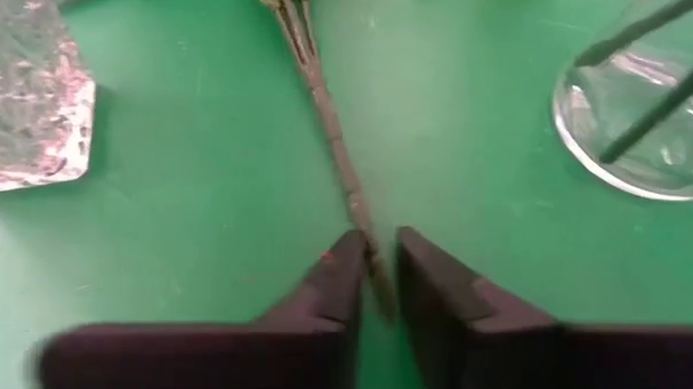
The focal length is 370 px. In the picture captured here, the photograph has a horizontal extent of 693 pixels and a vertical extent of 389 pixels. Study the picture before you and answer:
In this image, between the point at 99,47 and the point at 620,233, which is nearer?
the point at 620,233

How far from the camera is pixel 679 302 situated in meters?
0.099

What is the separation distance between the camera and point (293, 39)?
0.129 metres

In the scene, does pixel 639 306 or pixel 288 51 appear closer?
pixel 639 306

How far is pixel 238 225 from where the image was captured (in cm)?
10.9

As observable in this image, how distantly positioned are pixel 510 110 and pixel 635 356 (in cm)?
9.7

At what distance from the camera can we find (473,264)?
103 millimetres

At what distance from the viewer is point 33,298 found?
105 mm

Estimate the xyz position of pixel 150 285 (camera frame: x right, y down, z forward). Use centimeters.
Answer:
(-5.6, 2.6, 10.4)

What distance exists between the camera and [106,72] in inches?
5.02

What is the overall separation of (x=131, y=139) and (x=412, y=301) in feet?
0.332

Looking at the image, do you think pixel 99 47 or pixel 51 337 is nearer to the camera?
pixel 51 337

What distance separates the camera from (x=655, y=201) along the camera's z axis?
107 millimetres

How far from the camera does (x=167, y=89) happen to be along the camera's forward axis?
0.125 meters

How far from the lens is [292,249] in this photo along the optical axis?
0.106 metres

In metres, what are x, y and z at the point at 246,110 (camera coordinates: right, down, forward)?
(-0.033, -0.028, 0.121)

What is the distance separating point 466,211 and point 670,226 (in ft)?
0.185

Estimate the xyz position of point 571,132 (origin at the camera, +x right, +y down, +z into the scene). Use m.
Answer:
(0.070, -0.019, 0.115)

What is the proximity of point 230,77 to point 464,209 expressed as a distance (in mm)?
88

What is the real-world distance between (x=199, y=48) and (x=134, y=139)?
0.130 feet

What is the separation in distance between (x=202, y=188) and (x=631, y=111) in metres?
0.135
